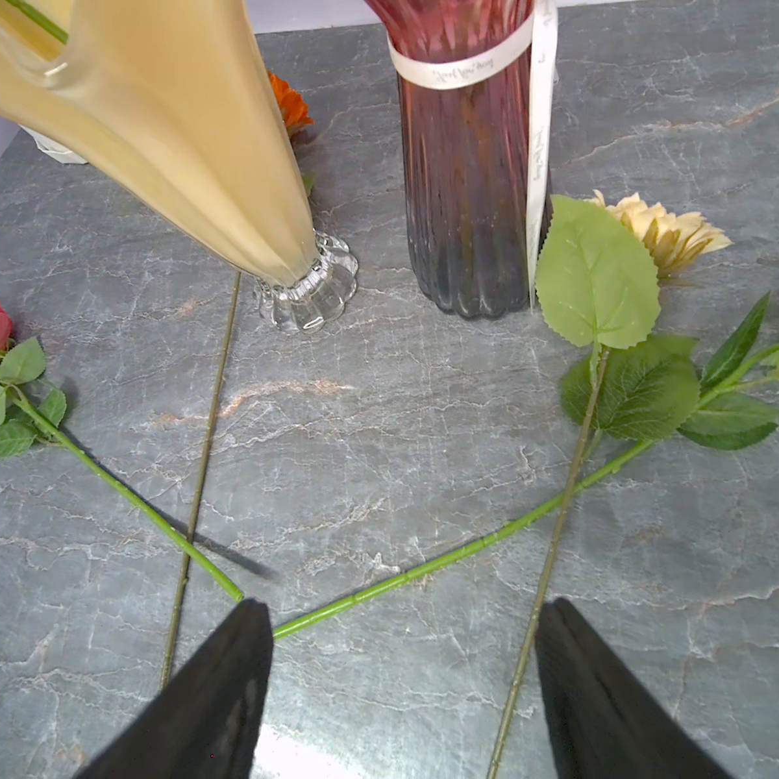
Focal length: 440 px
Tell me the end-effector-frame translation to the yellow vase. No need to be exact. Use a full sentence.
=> In the tool frame, the yellow vase is offset from the fingertips by 10 centimeters to the left, 11 centimeters up and 14 centimeters forward.
